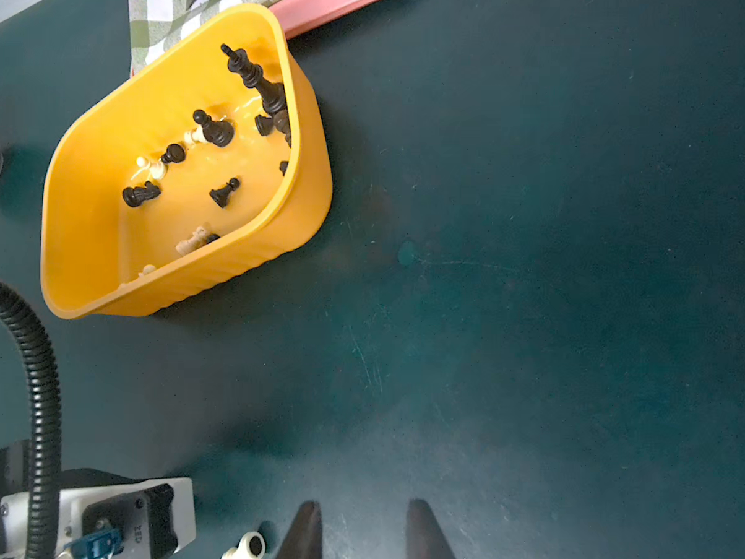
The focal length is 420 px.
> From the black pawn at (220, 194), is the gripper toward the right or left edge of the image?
right
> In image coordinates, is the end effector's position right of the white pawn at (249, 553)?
yes
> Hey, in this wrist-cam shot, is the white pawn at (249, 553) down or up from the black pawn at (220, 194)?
down
